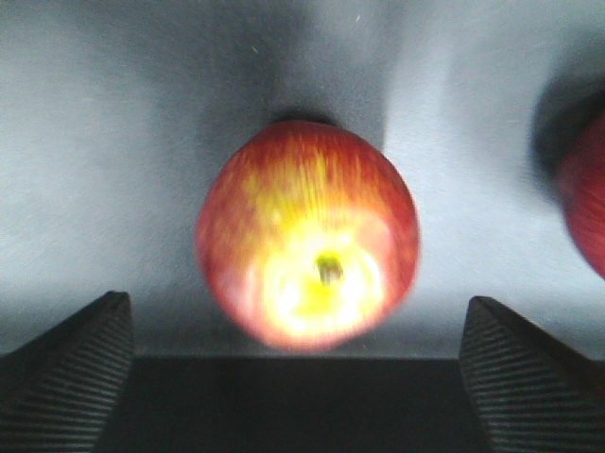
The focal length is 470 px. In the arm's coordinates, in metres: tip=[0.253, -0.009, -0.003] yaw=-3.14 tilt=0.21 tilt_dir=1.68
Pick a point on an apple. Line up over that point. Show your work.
Apple: pixel (307, 237)
Going straight down, the gripper lands at: (306, 289)
Gap right in the picture ~ 0.000 m
Gap up in the picture ~ 0.016 m
Picture right, in the arm's axes = (cos(yaw), sin(yaw)) = (cos(-3.14), sin(-3.14)) = (-1.000, -0.002)
Picture up, in the arm's axes = (-sin(yaw), cos(yaw)) = (0.002, -1.000)
Move = gap right * picture right + gap up * picture up = 0.000 * (-1.000, -0.002) + 0.016 * (0.002, -1.000) = (0.000, -0.016) m
Target = tip + move = (0.253, -0.009) + (0.000, -0.016) = (0.253, -0.025) m
Length of the move = sqrt(0.000**2 + (-0.016)**2) = 0.016 m
Lined up to begin with (within 0.02 m)? 0.016 < 0.02, so yes
